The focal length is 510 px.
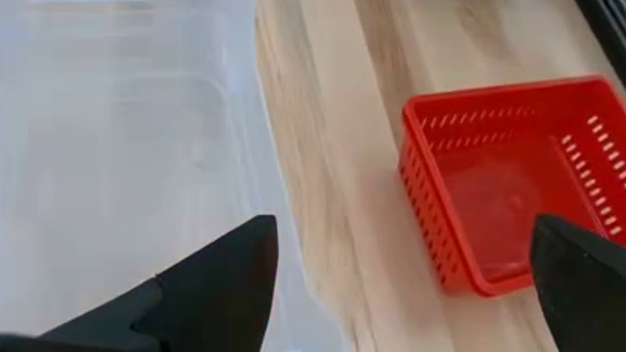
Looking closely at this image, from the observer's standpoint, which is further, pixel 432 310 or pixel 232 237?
pixel 432 310

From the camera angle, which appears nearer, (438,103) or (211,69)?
(438,103)

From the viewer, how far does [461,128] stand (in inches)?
12.41

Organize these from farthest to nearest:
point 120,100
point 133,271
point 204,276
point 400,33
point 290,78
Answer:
point 400,33, point 290,78, point 120,100, point 133,271, point 204,276

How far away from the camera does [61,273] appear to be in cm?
26.7

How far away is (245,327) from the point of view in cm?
8.6

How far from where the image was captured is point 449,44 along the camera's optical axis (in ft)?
1.29

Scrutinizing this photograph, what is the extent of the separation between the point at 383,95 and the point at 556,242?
27.5cm

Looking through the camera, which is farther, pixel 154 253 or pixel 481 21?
pixel 481 21

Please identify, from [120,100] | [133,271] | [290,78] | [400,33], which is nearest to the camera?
[133,271]

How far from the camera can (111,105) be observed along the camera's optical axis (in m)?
0.31

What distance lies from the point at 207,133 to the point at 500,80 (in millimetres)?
229

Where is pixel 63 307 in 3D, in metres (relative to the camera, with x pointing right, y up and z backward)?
(-0.122, -0.064, -0.260)

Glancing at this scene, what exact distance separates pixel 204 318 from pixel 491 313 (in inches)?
10.46

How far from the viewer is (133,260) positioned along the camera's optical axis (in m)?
0.28

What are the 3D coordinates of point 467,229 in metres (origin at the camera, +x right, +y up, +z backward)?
(0.098, -0.034, -0.314)

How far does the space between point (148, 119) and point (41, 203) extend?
0.07 metres

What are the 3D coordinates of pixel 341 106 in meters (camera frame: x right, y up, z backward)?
(0.020, 0.048, -0.346)

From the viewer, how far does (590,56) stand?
16.50 inches

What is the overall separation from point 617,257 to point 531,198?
27.2 cm

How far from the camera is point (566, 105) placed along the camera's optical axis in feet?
1.07

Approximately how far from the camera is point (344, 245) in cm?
30.1

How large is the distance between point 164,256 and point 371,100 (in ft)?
0.56
